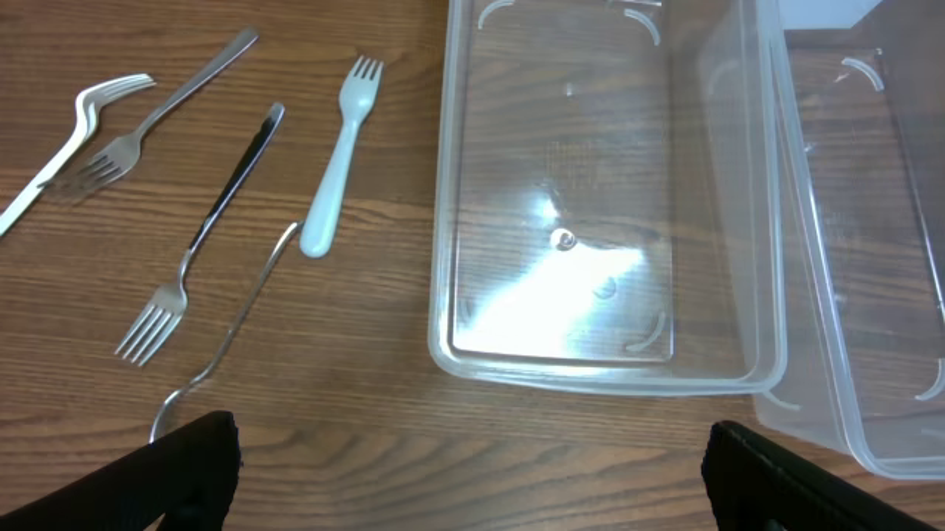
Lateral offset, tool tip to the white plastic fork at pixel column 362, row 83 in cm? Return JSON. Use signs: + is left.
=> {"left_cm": 8.4}
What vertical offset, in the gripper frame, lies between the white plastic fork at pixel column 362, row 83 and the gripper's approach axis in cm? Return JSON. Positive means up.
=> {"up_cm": 3.8}
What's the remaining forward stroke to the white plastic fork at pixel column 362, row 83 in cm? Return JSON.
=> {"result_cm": 31.1}
